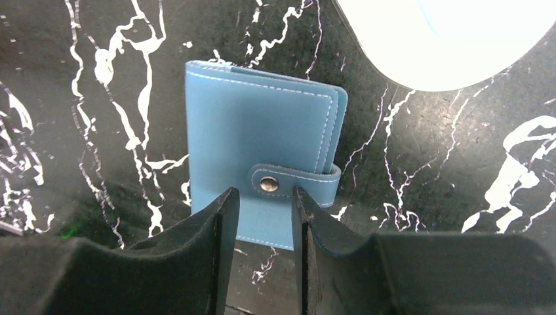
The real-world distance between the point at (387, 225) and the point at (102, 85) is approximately 0.19 m.
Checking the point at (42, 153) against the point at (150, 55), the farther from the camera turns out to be the point at (42, 153).
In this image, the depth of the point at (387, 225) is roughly 0.16 m.
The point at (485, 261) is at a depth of 0.03 m.
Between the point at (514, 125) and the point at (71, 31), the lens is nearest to the point at (514, 125).
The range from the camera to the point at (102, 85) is 0.17 m.
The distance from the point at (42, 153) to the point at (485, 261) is 0.27 m.
